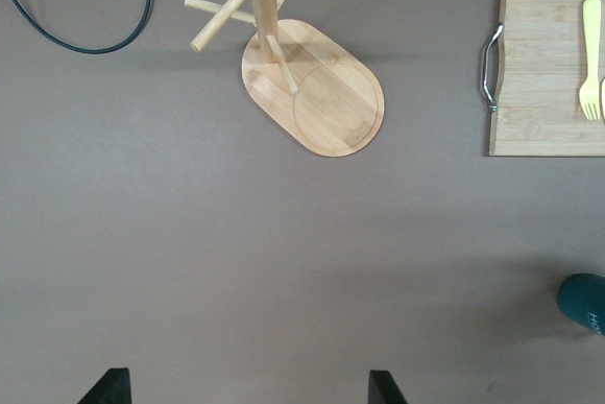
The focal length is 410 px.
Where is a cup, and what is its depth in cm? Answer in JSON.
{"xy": [584, 304], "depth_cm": 56.0}
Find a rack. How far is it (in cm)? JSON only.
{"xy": [339, 101], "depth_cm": 56.9}
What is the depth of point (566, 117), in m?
0.560
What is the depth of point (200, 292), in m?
0.623
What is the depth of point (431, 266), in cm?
61.0
